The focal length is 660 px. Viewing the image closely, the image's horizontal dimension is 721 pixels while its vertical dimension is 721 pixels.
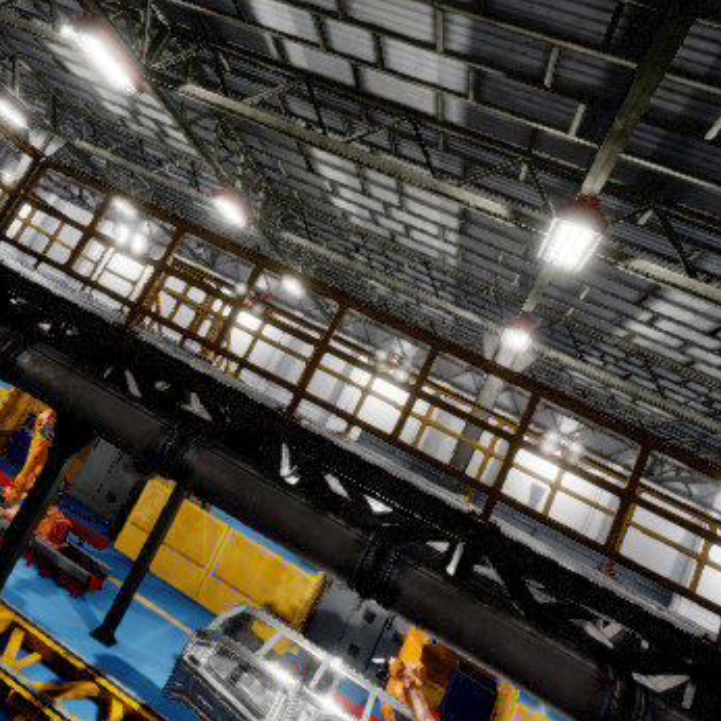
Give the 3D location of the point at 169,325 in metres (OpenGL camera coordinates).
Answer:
(-2.00, 0.41, -6.85)

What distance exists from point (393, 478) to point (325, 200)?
1178cm

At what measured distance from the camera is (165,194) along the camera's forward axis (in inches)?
1052

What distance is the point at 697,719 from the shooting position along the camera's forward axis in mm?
5504

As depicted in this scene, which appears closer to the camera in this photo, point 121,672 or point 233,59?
point 121,672

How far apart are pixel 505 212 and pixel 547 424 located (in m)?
23.2

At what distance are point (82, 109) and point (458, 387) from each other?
20377mm

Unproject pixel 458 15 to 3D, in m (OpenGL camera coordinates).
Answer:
(1.16, 4.09, -7.35)

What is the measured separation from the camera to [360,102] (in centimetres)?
1026

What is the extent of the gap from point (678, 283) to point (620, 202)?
1.64 meters

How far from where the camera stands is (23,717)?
306 inches

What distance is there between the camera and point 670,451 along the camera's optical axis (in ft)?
20.2

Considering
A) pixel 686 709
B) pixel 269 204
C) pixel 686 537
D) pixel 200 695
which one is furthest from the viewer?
pixel 686 537

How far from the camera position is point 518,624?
567 centimetres

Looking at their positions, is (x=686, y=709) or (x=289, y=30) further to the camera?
(x=289, y=30)

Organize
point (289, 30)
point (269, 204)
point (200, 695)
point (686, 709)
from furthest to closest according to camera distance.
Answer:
point (269, 204), point (289, 30), point (200, 695), point (686, 709)

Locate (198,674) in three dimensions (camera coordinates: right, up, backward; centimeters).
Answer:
(-170, -314, -745)

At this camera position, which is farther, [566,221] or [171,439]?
[566,221]

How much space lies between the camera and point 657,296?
1296 centimetres

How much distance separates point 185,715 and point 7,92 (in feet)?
52.8

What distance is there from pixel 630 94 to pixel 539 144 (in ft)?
12.9

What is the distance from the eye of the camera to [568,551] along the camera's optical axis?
21472 millimetres

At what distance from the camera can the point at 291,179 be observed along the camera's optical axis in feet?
54.5
